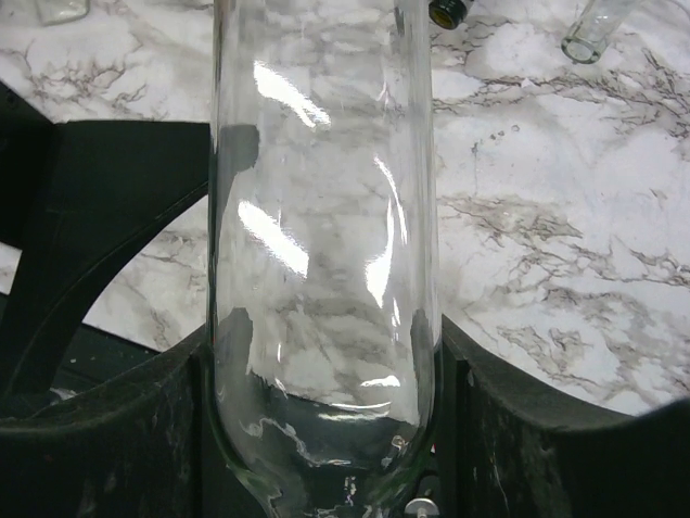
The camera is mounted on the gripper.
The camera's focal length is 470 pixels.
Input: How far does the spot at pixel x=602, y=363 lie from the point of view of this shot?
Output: 37 centimetres
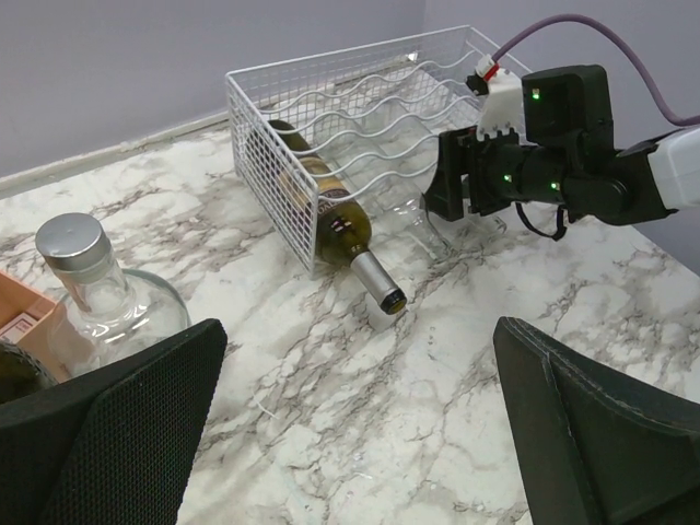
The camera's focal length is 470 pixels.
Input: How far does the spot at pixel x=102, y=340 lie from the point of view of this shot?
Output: 33 centimetres
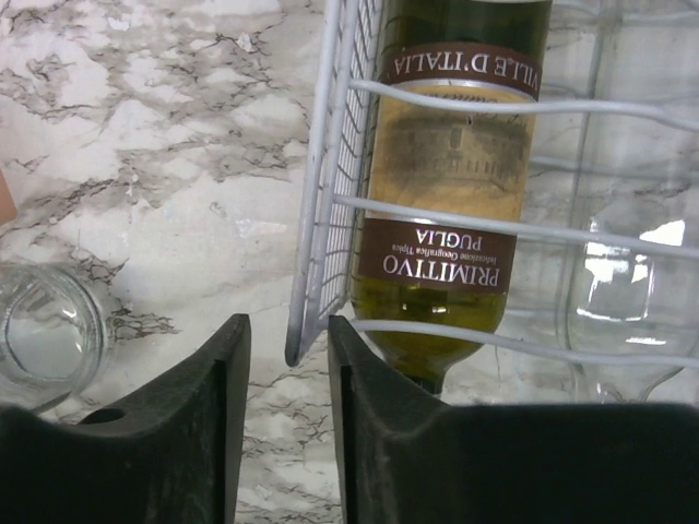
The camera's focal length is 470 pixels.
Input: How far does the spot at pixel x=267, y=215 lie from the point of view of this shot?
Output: 29 centimetres
